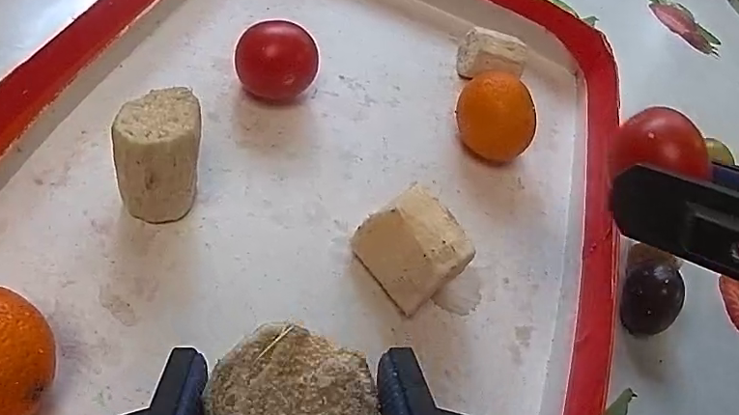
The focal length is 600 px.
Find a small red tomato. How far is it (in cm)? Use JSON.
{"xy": [276, 60], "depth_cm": 21.2}
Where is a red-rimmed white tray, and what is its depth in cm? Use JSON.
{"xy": [11, 148], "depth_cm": 18.5}
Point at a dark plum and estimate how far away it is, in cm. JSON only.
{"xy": [652, 294], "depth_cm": 18.7}
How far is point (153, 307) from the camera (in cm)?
17.2
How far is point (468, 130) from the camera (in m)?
0.22
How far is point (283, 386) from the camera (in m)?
0.11
